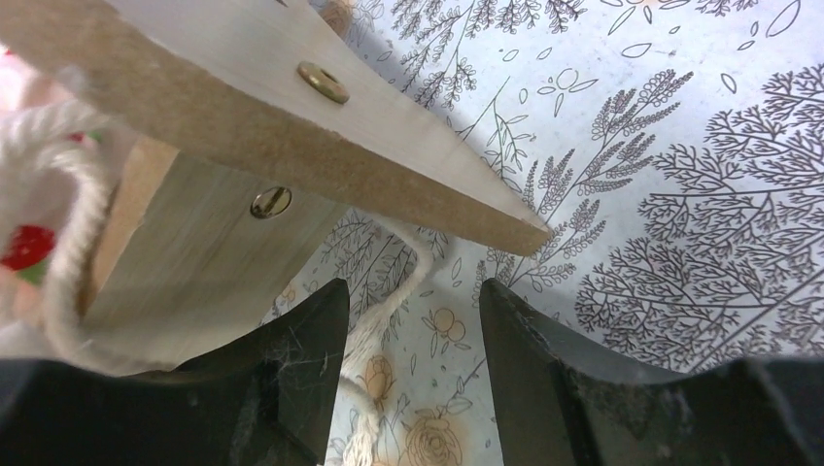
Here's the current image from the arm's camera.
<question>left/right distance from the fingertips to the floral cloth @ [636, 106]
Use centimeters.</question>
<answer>right 7.6 cm</answer>
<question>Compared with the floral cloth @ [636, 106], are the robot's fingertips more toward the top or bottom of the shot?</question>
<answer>bottom</answer>
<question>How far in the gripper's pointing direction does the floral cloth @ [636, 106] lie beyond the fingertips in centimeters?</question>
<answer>4.4 cm</answer>
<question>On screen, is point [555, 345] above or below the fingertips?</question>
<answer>below</answer>
